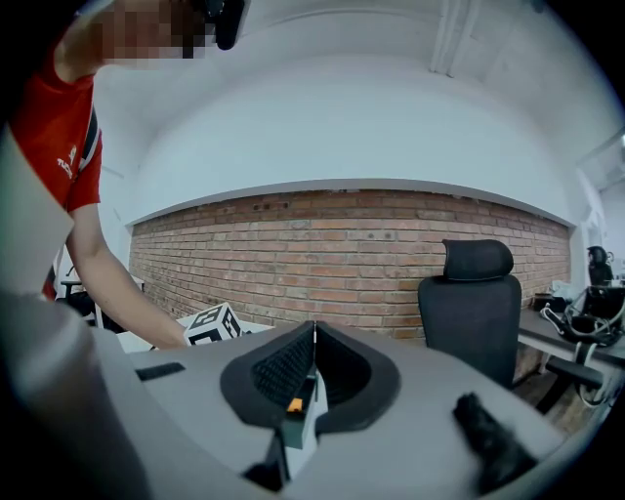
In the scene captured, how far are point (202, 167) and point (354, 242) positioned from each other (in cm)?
113.3

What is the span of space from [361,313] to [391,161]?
2.406 feet

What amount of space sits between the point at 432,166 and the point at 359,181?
37.6 centimetres

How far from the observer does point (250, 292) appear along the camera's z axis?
2.578 ft

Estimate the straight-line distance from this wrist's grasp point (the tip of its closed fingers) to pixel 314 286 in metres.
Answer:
0.624

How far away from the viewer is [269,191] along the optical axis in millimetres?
752

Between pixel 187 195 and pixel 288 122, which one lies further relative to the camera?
pixel 187 195

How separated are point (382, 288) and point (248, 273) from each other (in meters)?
0.717

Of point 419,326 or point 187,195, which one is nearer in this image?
point 419,326

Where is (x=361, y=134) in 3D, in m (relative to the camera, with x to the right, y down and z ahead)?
(0.246, -0.592, 0.624)

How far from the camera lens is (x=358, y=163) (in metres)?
0.605

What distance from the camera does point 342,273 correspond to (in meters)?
0.697

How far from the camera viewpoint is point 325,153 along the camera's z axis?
0.642 m

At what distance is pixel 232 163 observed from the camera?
752mm

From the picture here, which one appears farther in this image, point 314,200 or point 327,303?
point 314,200

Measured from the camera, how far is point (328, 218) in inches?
29.26

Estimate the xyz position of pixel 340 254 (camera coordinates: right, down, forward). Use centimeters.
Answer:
(13.0, 2.3, 71.1)

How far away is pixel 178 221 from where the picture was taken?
100.6cm

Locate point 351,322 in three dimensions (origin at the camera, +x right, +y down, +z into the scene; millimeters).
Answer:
(181, 356, 662)

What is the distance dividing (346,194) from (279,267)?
518 mm

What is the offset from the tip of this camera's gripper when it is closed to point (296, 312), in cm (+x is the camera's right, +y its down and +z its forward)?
(-8.2, 26.9, 61.6)

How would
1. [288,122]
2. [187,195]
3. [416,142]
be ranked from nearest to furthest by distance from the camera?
[416,142], [288,122], [187,195]

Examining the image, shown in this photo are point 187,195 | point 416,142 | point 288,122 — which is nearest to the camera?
point 416,142

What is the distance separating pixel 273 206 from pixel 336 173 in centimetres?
39.9

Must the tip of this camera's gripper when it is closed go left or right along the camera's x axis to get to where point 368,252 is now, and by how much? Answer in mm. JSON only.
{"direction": "right", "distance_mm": 271}

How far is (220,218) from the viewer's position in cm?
89.4

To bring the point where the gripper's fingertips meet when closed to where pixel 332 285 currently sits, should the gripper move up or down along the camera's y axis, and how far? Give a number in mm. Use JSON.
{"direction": "down", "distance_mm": 122}
